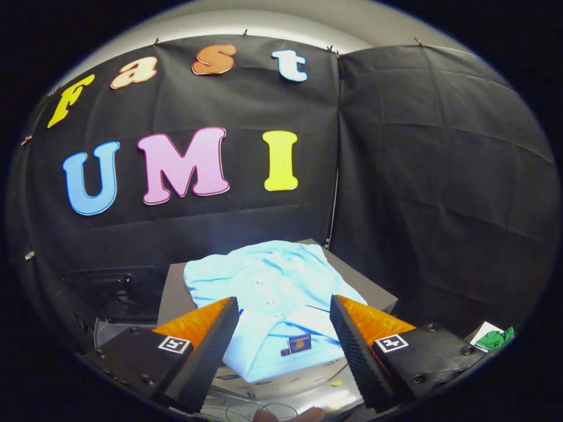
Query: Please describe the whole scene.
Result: A two-fingered gripper with orange and black parts faces a light blue shirt lying on a flat surface. Behind it hang black sheets, decorated with large colourful letters spelling "Fast UMI". A small green item sits near the right edge.
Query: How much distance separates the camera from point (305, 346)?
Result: Around 17.4 centimeters.
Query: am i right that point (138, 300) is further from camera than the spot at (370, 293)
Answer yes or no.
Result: yes
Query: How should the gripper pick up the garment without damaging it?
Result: Pinch the fabric gently by an edge and lift it slowly so it doesn't snag or stretch.
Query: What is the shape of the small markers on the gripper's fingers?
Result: They are square, with a black and white pattern.
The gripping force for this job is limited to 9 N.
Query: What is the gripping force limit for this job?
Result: 9 N
